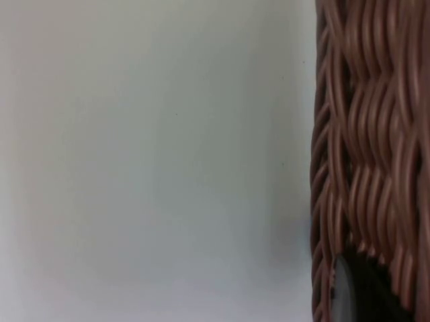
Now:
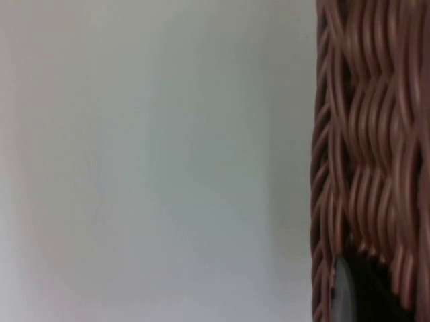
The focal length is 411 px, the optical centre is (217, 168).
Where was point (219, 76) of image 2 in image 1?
[216, 93]
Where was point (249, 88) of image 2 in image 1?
[244, 108]
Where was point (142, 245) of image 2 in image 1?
[126, 256]
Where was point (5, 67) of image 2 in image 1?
[5, 68]
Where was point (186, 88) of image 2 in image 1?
[183, 103]
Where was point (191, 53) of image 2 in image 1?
[191, 69]
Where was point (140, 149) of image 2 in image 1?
[133, 160]
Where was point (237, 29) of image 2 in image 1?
[237, 49]
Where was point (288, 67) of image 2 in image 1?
[283, 90]
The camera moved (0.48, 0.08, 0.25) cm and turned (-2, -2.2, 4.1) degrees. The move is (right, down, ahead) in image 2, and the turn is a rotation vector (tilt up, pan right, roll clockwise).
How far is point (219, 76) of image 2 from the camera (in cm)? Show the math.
Match in image 1: (216, 93)
Lens distortion: small
Without the rotation = (216, 93) rotated by (2, 2.2, -4.1) degrees = (226, 78)
Parallax in x = 226 − 219 = 7 px, too small to triangulate
Depth ≈ 30.0 cm
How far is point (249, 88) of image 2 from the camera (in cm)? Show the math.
Match in image 1: (244, 108)
Lens distortion: small
Without the rotation = (244, 108) rotated by (2, 2.2, -4.1) degrees = (255, 91)
Parallax in x = 255 − 249 = 6 px, too small to triangulate
Depth ≈ 31.1 cm
